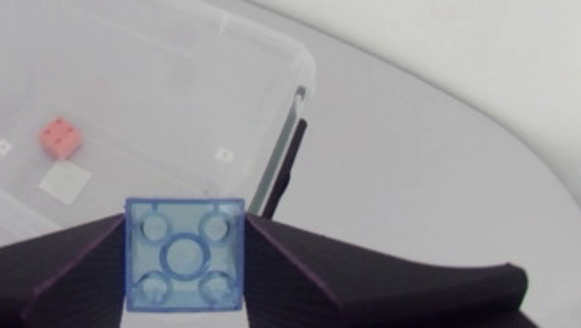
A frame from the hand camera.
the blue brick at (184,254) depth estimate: 9.3 centimetres
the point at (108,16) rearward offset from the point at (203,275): 18.7 centimetres
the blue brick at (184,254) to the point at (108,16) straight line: 26.4 centimetres
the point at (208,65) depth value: 29.0 centimetres
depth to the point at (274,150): 22.3 centimetres
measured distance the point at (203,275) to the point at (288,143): 14.3 centimetres
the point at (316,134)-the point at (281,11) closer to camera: The point at (316,134)
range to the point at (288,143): 23.0 centimetres
